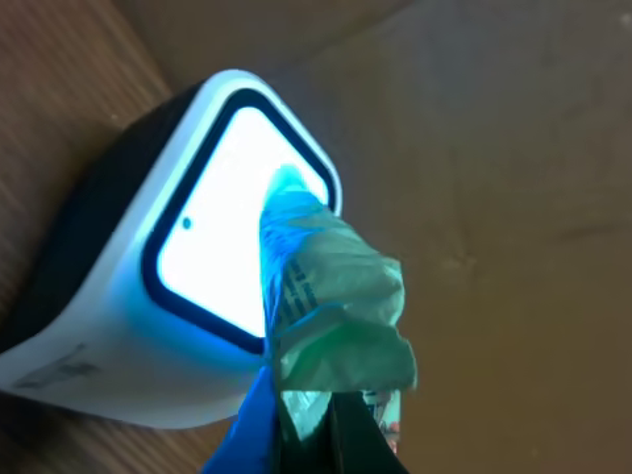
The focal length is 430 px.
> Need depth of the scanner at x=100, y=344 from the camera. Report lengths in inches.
approximately 4.7 in
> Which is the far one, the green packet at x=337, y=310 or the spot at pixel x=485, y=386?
the spot at pixel x=485, y=386
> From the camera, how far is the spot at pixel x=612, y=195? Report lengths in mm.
approximately 216 mm
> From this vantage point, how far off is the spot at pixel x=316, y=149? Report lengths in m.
approximately 0.184 m
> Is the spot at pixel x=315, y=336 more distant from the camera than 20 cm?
no
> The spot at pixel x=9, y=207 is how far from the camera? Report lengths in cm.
approximately 15.6 cm
